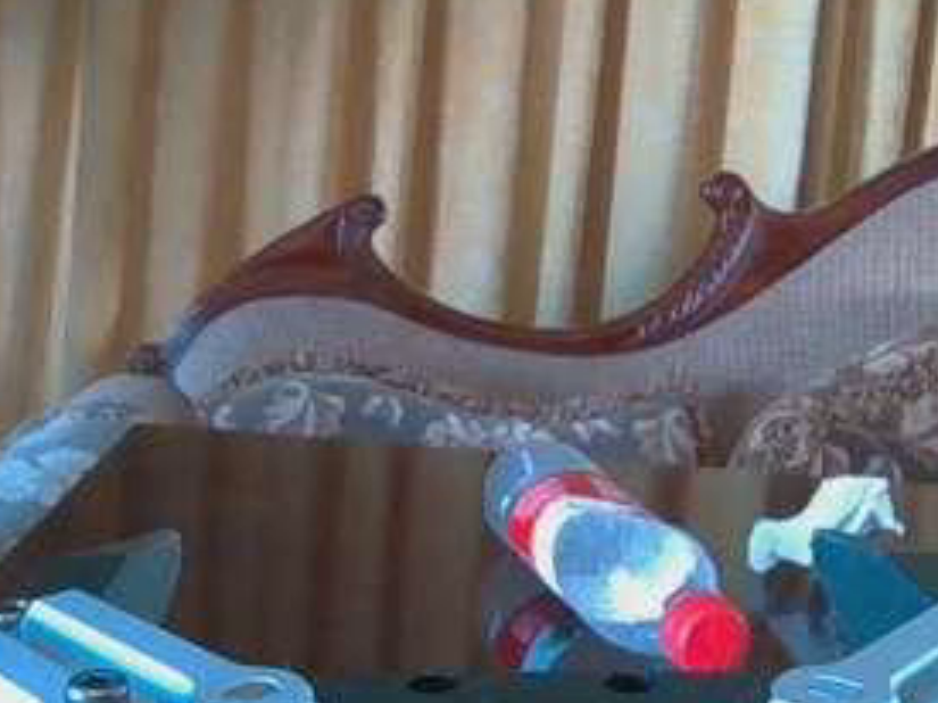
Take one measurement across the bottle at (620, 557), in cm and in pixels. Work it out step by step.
Physical size ≈ 5.4 cm
Endpoints: (580, 611), (653, 516)
Size in the image = √((653 - 580)² + (611 - 516)²) = 120 px
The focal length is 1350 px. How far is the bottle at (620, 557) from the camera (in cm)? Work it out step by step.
Depth = focal length × physical size / size in the image = 1350 × 5.4 / 120 = 60.8 cm
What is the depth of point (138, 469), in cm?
82.3
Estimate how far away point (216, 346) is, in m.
2.042
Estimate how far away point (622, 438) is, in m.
1.873
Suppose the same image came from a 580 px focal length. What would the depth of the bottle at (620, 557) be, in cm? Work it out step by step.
Depth = focal length × physical size / size in the image = 580 × 5.4 / 120 = 26.1 cm
